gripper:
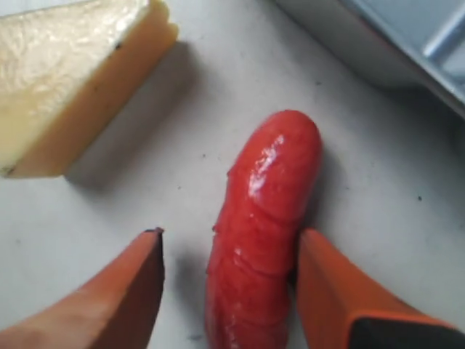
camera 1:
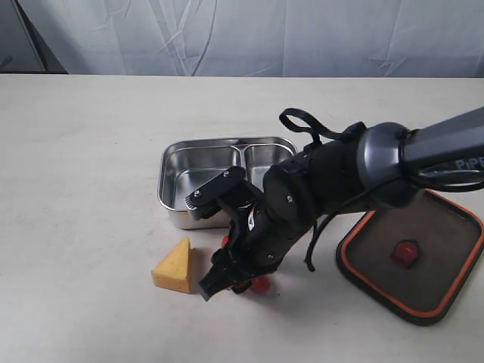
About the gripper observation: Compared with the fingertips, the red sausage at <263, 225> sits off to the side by 1 cm to the right.
